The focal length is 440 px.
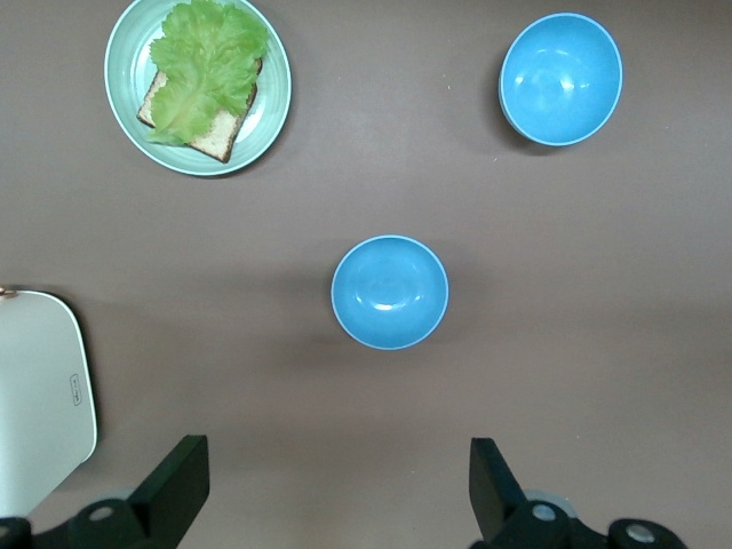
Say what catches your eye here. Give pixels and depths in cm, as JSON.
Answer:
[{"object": "muted blue bowl", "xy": [390, 292], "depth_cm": 54.5}]

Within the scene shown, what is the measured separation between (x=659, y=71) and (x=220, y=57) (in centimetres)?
50.3

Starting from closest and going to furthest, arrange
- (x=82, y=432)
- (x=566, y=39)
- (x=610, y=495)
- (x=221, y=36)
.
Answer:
(x=221, y=36) < (x=566, y=39) < (x=82, y=432) < (x=610, y=495)

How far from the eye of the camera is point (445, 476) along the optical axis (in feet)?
2.010

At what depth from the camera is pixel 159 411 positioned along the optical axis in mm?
575

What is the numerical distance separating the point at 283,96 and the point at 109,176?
0.738ft

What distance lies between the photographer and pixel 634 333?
583 millimetres

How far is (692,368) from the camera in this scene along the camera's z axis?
1.960 ft

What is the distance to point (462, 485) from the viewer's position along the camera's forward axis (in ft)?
2.024

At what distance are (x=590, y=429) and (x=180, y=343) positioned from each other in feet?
1.843

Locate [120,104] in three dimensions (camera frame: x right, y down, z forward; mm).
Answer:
(-272, -191, 479)

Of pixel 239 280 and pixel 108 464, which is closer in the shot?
pixel 239 280

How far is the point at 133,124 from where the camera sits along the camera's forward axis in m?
0.486

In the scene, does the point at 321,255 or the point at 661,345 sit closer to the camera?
the point at 321,255

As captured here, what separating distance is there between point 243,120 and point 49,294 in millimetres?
319

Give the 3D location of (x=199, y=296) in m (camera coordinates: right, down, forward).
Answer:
(-0.210, 0.021, 0.547)

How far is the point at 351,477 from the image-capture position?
60.7 cm

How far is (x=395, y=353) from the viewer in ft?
1.881
